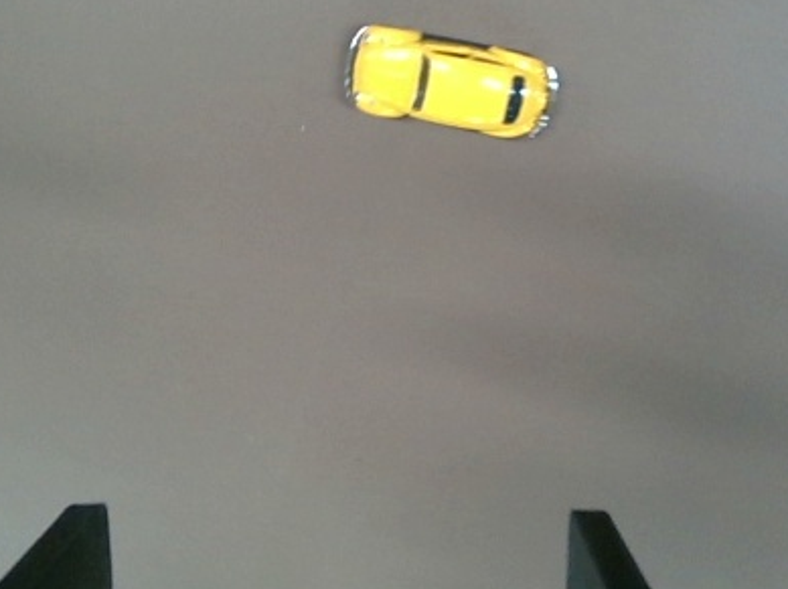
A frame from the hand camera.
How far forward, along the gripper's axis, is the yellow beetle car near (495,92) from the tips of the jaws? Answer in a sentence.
The approach depth from the fingertips to the yellow beetle car near (495,92) is about 10.1 inches.
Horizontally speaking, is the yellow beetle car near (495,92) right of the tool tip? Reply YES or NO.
YES
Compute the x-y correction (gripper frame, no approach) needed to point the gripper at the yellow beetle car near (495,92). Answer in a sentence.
To center the yellow beetle car near (495,92) on the tool axis, the gripper moves 2.5 inches to the right and 4.3 inches up.
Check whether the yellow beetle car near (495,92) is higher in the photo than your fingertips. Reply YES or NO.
YES.
